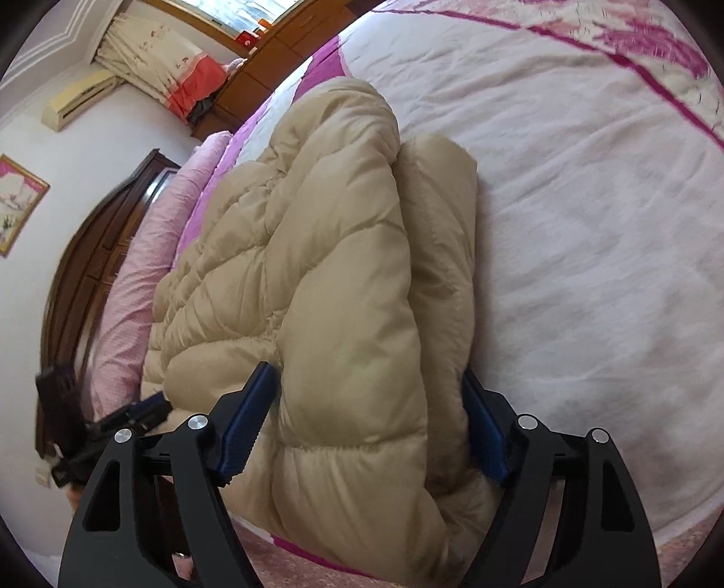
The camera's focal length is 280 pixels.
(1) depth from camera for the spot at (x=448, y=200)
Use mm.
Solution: I'd say 109 millimetres.
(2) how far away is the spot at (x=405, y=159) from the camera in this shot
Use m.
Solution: I'd estimate 0.113 metres.
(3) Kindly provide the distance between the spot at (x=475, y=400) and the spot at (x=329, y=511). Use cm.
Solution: Around 6.1 centimetres, point to point.
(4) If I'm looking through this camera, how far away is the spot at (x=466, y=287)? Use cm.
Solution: It's 10.1 centimetres away.
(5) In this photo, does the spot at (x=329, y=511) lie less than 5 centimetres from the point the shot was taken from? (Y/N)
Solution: N
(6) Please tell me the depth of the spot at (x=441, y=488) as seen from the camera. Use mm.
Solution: I'd estimate 85 millimetres.
